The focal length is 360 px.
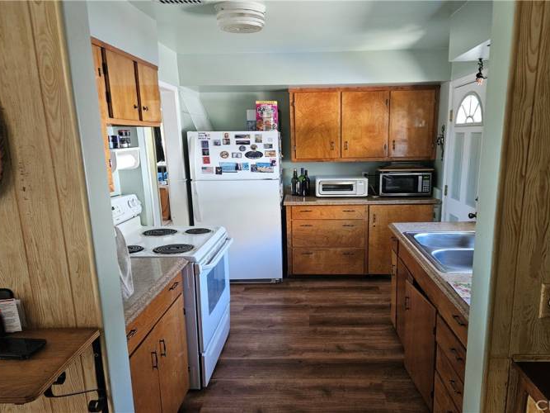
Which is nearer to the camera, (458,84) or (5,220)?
(5,220)

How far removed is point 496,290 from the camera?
3.24 feet

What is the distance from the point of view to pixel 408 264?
2.29 metres

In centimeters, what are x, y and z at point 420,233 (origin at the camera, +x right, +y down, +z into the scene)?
(99, 18, 243)

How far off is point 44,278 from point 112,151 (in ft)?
5.21

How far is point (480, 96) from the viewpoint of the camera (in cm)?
278

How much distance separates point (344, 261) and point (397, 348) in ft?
4.50

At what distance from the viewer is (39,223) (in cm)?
107

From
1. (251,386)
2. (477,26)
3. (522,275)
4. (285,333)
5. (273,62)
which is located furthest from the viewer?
(273,62)

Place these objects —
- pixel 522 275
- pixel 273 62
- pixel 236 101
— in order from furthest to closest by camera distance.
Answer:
pixel 236 101 > pixel 273 62 > pixel 522 275

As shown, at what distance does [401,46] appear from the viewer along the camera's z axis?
3381 millimetres

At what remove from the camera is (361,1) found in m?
2.20

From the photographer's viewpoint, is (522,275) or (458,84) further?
(458,84)

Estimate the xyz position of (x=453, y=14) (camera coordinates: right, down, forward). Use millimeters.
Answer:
(1190, -1274, 2348)

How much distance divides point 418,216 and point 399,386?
1957 millimetres

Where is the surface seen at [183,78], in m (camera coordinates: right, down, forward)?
(-0.90, -1.27, 3.68)

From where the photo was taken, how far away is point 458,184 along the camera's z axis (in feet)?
10.8

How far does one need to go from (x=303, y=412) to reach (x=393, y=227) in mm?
1373

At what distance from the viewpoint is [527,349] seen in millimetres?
1013

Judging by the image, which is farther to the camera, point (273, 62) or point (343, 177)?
point (343, 177)

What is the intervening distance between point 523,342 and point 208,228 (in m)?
2.23

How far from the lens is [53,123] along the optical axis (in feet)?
3.28

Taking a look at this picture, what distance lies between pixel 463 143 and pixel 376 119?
98cm
